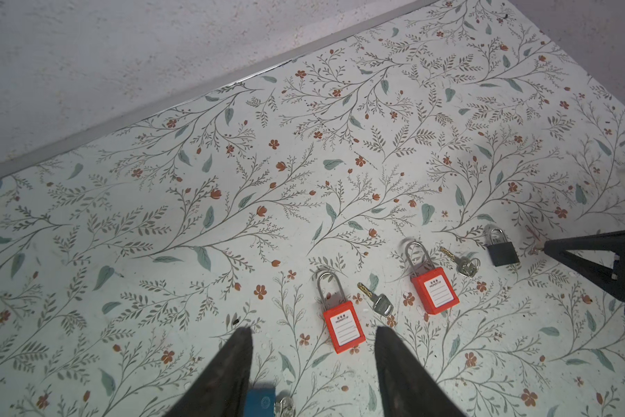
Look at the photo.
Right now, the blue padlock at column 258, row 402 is 23.5 centimetres from the gripper tips.
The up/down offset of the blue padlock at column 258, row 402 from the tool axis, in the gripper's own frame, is 21.2 centimetres down.
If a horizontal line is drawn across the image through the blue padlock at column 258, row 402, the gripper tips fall above it.
